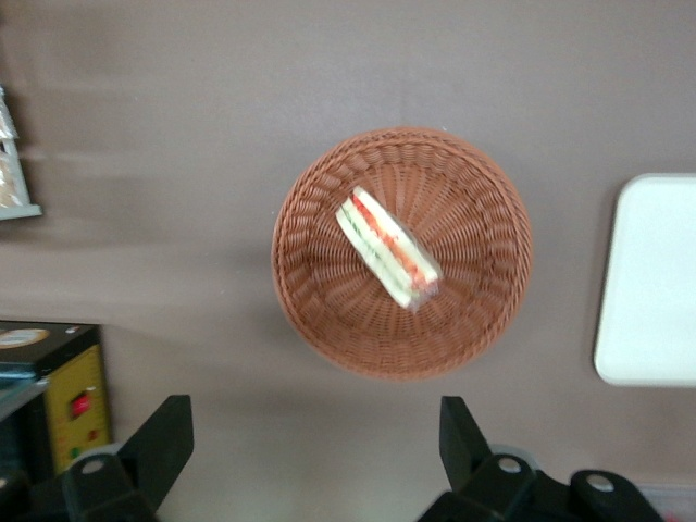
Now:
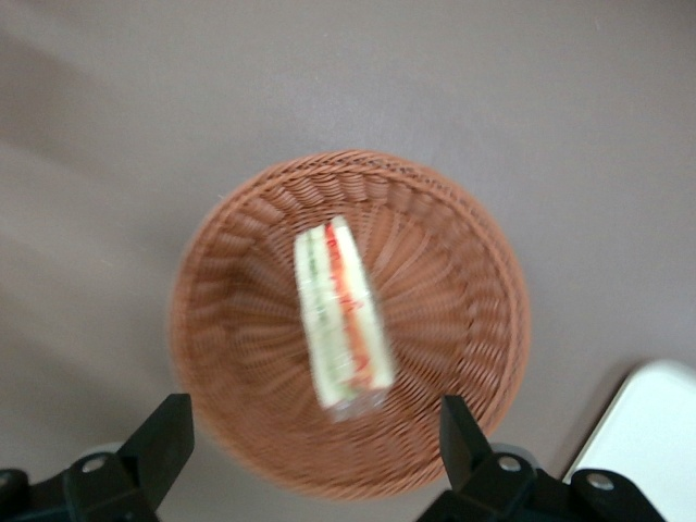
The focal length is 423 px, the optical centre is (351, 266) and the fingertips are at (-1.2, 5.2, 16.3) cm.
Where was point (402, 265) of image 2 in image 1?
[416, 197]
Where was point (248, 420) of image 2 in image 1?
[364, 348]
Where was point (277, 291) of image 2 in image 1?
[340, 256]
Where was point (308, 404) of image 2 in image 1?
[397, 320]
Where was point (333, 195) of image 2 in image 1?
[346, 175]
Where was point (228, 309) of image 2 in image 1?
[314, 283]
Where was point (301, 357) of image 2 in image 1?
[378, 291]
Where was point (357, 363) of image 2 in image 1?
[412, 273]
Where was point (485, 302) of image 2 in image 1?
[484, 195]
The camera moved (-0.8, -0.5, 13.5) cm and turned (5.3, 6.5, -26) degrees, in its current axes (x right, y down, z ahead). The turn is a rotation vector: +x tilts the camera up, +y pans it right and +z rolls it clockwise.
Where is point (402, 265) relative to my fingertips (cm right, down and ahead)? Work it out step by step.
Match in image 1: (416, 197)
Lens distortion: small, but the point shifts too little to triangulate reliably
Depth by eye: about 37.3 cm
Right of the camera = (x - centre x) * depth / focal length = (402 - 351) * 37.3 / 423 = 4.5 cm
Down from the camera = (y - centre y) * depth / focal length = (265 - 266) * 37.3 / 423 = -0.1 cm
Offset = (right, down, depth) - fingertips = (4.5, -0.1, 37.3) - (-1.2, 5.2, 16.3) = (5.7, -5.3, 21.0) cm
Between the fingers? no
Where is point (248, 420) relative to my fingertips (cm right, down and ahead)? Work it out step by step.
Match in image 1: (364, 348)
Lens distortion: small
With the camera's turn undone = (364, 348) rotated by (-5.3, -6.5, 26) degrees = (270, 375)
Disparity in y = 375 - 420 = -45 px
Pixels from centre = 375 - 266 = 109 px
Depth = (focal length * move down - pixels from centre * move ahead) / disparity = (423 * (-0.5) - 109 * 13.5) / (-45) = (-211.5 - 1471.5) / (-45) = -1683 / (-45) = 37.4 cm
Right of the camera = (x - centre x) * depth / focal length = (248 - 351) * 37.4 / 423 = -9.1 cm
Down from the camera = (y - centre y) * depth / focal length = (420 - 266) * 37.4 / 423 = 13.6 cm
Offset = (right, down, depth) - fingertips = (-9.1, 13.6, 37.4) - (-1.2, 5.2, 16.3) = (-7.9, 8.4, 21.1) cm
Between the fingers? no
